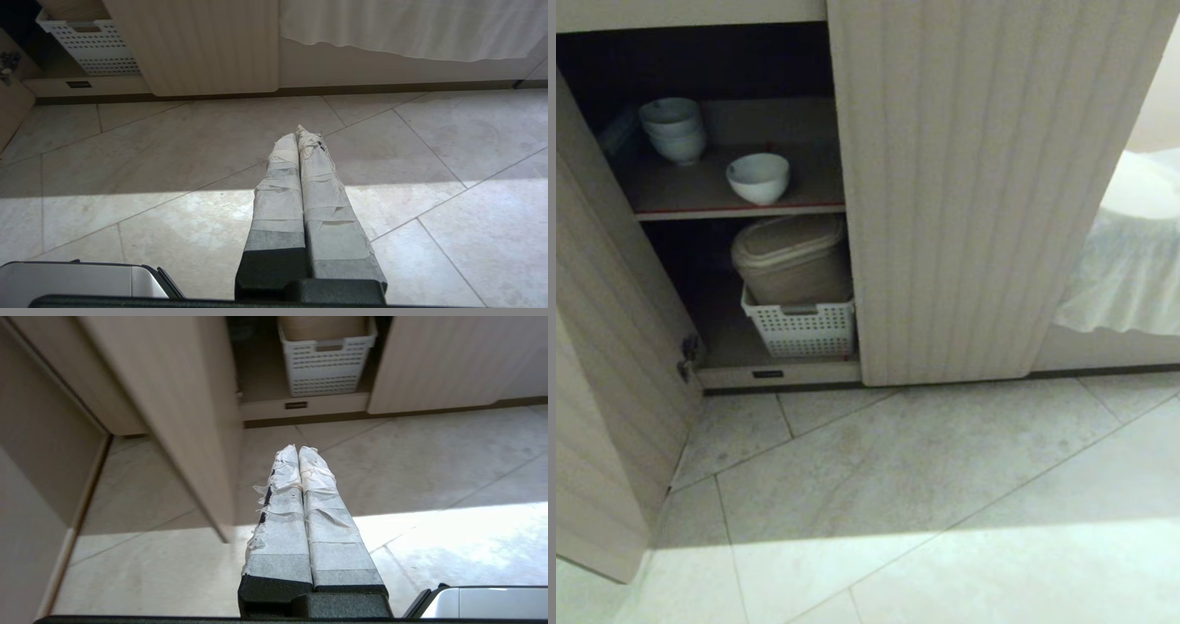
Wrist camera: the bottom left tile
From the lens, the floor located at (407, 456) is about 85.7 centimetres away.
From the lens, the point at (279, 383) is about 95.5 centimetres away.
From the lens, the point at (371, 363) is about 87.7 centimetres away.
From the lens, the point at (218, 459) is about 58.9 centimetres away.
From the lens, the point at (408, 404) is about 86.7 centimetres away.
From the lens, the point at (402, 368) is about 75.0 centimetres away.
